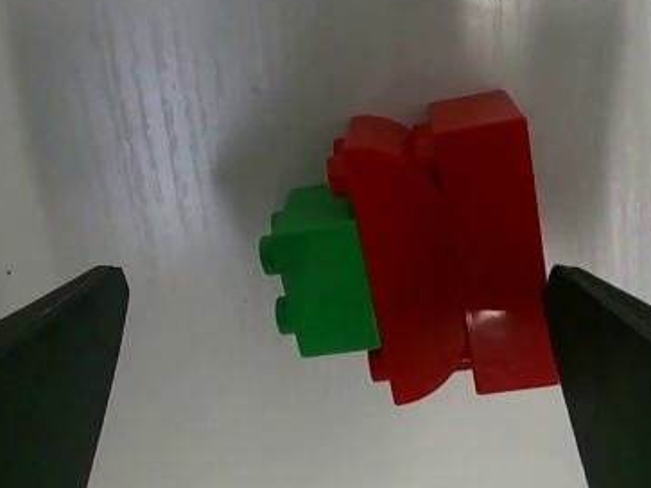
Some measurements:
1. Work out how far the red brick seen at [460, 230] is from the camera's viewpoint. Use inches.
5.9 inches.
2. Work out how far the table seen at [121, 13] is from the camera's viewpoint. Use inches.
6.7 inches.
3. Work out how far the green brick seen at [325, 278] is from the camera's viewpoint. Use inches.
6.1 inches.
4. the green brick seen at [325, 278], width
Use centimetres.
1.9 centimetres.
